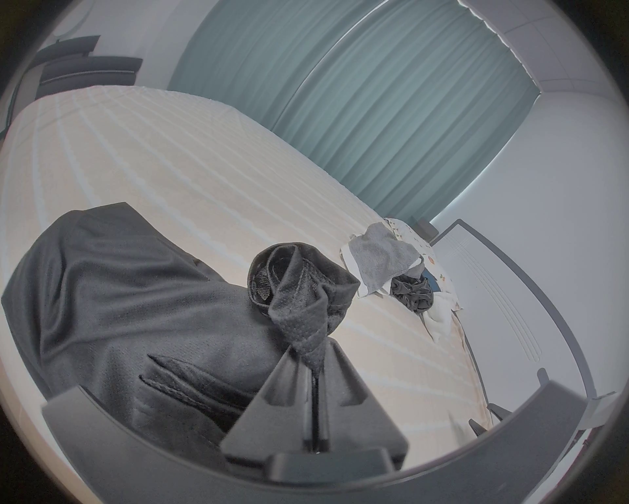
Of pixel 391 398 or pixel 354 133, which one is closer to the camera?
pixel 391 398

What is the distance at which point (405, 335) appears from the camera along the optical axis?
0.344 m

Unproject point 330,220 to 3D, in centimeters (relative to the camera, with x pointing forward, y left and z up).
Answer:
(50.8, -4.9, 9.6)

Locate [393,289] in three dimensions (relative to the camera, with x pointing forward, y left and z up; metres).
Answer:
(0.420, -0.210, -0.098)

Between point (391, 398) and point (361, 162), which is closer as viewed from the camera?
point (391, 398)

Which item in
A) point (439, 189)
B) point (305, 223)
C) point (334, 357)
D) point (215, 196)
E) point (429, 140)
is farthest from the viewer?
point (439, 189)

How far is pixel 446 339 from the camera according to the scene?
0.494m

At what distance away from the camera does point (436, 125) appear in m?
1.017

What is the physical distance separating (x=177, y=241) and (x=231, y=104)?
1876 millimetres

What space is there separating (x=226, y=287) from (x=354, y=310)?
0.730 ft

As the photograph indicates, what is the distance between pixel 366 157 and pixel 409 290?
4.229ft

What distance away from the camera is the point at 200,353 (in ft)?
0.356

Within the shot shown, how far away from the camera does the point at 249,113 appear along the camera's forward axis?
4.122ft

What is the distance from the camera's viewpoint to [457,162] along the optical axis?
1.125m

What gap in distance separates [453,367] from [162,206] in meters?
0.817

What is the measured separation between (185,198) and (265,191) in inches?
7.60

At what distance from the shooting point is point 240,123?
0.733 metres

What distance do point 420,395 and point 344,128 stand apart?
1.635 metres

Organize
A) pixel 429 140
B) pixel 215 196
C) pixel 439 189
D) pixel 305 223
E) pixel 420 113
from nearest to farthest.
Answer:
pixel 215 196 → pixel 305 223 → pixel 420 113 → pixel 429 140 → pixel 439 189

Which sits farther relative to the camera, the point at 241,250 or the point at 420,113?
the point at 420,113

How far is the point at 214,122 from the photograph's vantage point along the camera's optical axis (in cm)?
51.1

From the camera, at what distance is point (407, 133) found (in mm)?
1122

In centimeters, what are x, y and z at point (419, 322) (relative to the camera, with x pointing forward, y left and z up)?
(44.2, -31.9, -21.1)
